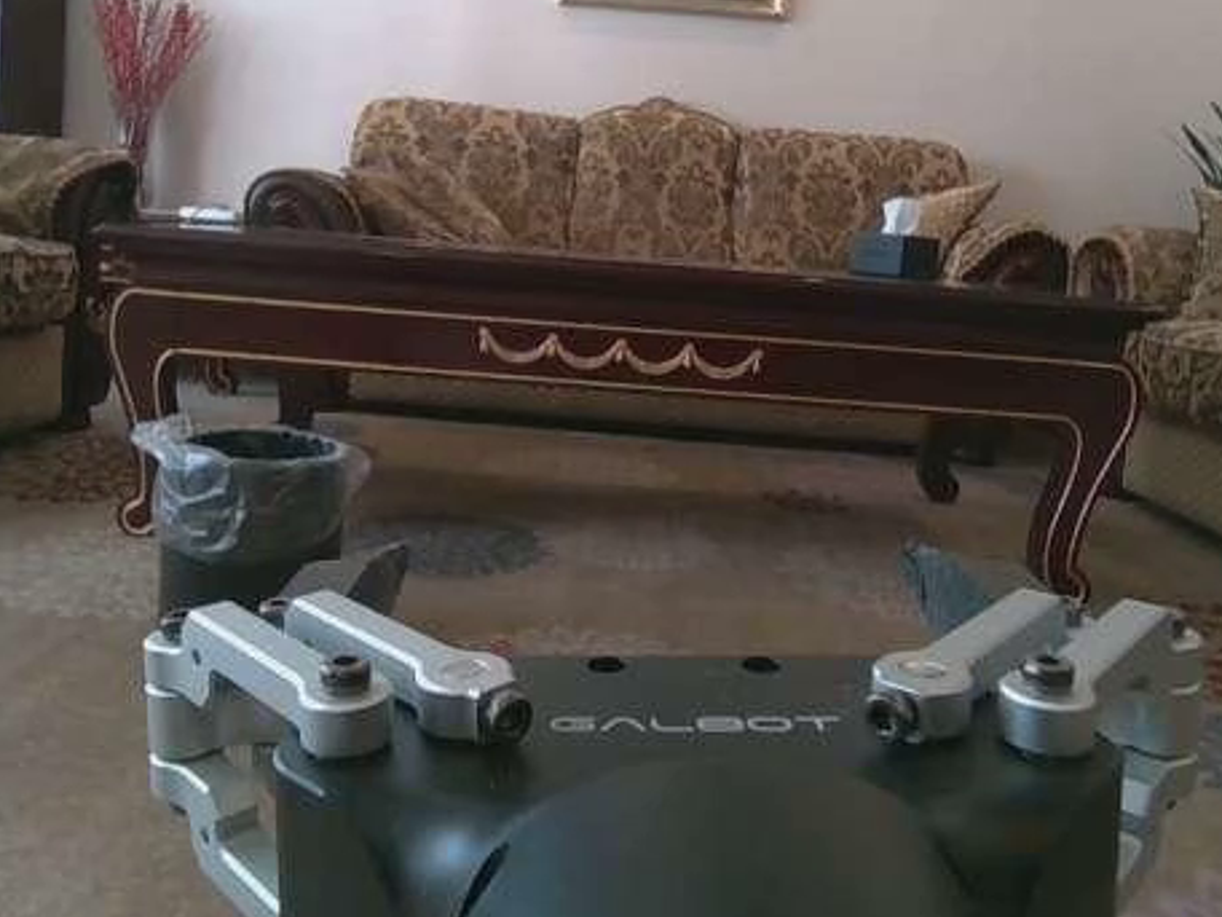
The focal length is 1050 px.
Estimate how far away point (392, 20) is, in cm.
375.4
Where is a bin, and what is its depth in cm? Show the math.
Location: (247, 502)
Edges: (155, 517), (356, 489)
Apparent span = sqrt((356 - 155)^2 + (517 - 489)^2) = 203 px
True span ≈ 23.1 cm
Distance from the camera = focal length * true span / apparent span = 1050 * 23.1 / 203 = 119.5 cm
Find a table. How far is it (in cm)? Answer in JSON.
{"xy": [620, 347], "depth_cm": 168.7}
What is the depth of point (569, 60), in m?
3.751
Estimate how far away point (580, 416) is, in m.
2.906
